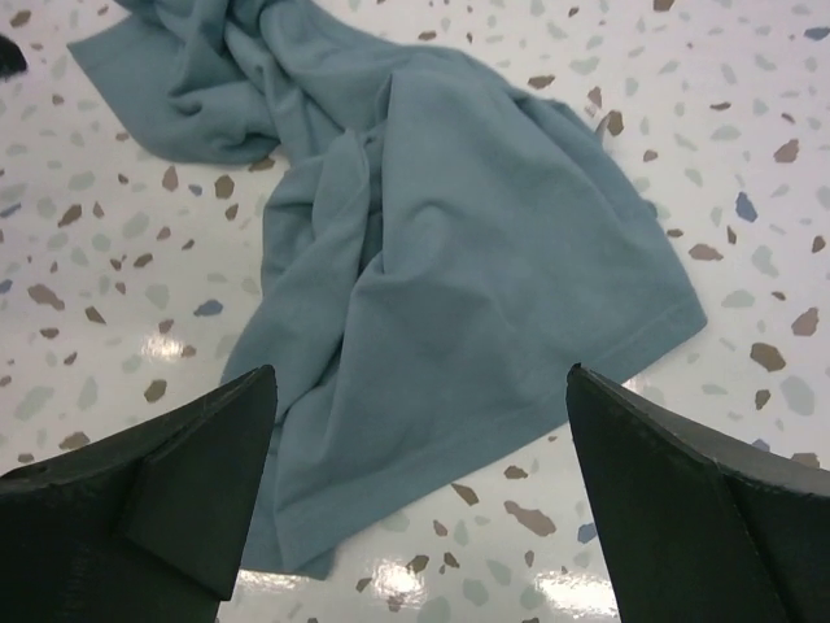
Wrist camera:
Tell me whether the cloth located at x=462, y=249 sits left of the fingers. Write 1 for yes and 0 for no.
0
Please estimate how far the cloth located at x=462, y=249 lies ahead of the gripper tips along its pointing axis. Roughly is fine.
11 centimeters
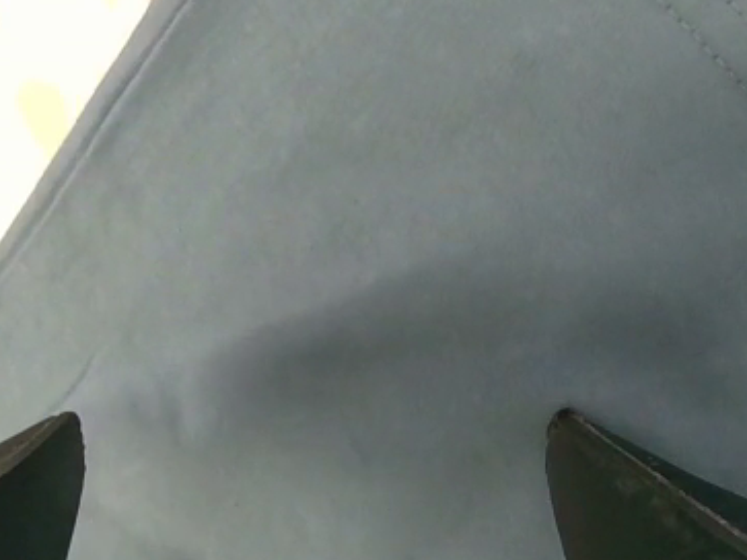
Tell me whether the cloth located at x=616, y=151 sits left of the fingers. Write 1 for yes and 0 for no.
0
Please estimate how far the cloth located at x=616, y=151 lies ahead of the gripper tips along its pointing axis. Roughly is fine.
3 centimeters
